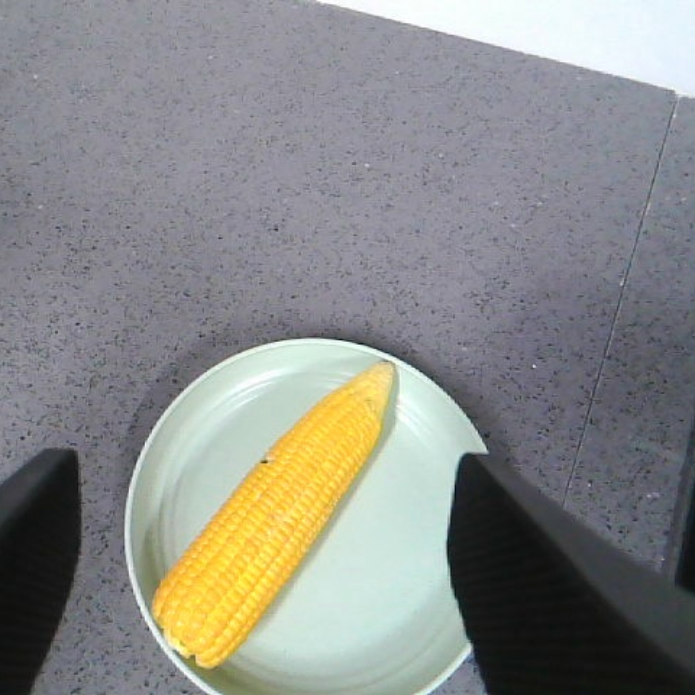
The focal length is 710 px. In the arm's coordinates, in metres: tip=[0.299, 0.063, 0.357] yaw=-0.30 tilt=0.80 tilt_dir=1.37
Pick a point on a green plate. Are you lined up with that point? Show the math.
Green plate: at (365, 618)
Going straight down, the gripper lands at: (313, 601)
Offset right in the picture ≈ 0.025 m
Offset up in the picture ≈ -0.008 m
Picture right, in the arm's axes = (cos(yaw), sin(yaw)) = (cos(-0.30), sin(-0.30)) = (0.955, -0.296)
Picture up, in the arm's axes = (-sin(yaw), cos(yaw)) = (0.296, 0.955)
Move = offset right · picture right + offset up · picture up = 0.025 · (0.955, -0.296) + (-0.008) · (0.296, 0.955) = (0.022, -0.015) m
Goal = tip + move = (0.299, 0.063) + (0.022, -0.015) = (0.321, 0.048) m
Distance to move = √(0.022² + (-0.015)²) = 0.027 m
Lined up (within 0.02 m)? 0.027 ≥ 0.02, so no
